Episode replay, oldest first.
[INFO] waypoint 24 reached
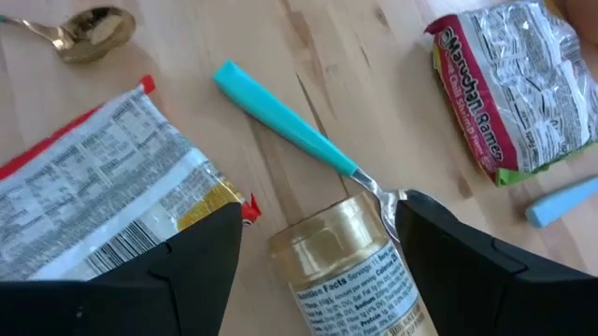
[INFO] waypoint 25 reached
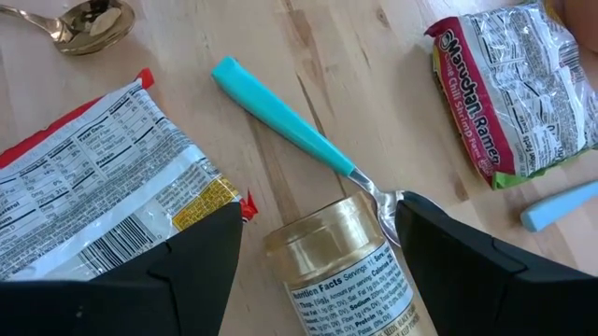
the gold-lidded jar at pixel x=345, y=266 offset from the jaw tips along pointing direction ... 0.6 inches
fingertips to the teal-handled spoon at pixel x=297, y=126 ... left 0.4 inches, up 0.4 inches and forward 3.8 inches
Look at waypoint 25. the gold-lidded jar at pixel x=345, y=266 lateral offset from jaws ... right 0.4 inches
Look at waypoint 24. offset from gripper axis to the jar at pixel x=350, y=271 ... right 0.5 inches and down 1.4 inches
